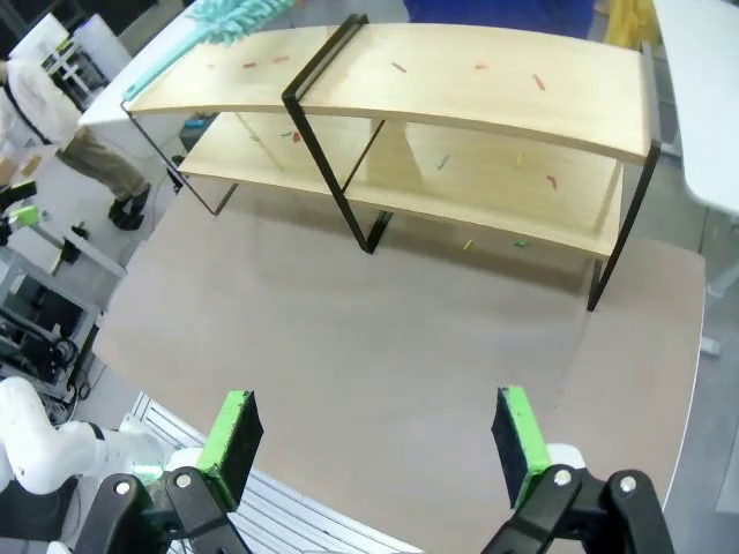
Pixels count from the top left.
Question: Find the depth of the point at (583, 529). A rough figure will do. Reply in plain English.
Answer: Roughly 8 centimetres from the viewpoint.

Question: Depth of the point at (143, 361) from the viewer? A rough figure will do. Reply in plain English.
Answer: Looks like 79 centimetres.

Question: The point at (710, 249) — depth? A rough figure will do. Reply in plain English.
Answer: It's 135 centimetres away.

Question: Please compute the straight-line distance between the point at (583, 529) and the point at (189, 54). A rough figure will do. Reply in plain English.
Answer: About 87 centimetres apart.

Question: Which lies at the greater depth: the point at (316, 238) or the point at (423, 55)? Reply in plain English.
Answer: I think the point at (316, 238).

Question: How far is the point at (688, 537) from where the picture was taken? A rough figure will do. Reply in plain English.
Answer: Roughly 93 centimetres.

Question: Measure the straight-line distance from the point at (143, 361) to the point at (423, 55). A rough figure will do. Reply in plain English.
Answer: About 78 centimetres apart.

Question: How far is the point at (316, 238) to the point at (688, 537)? A rough figure will do. Reply in plain English.
Answer: Looks like 155 centimetres.

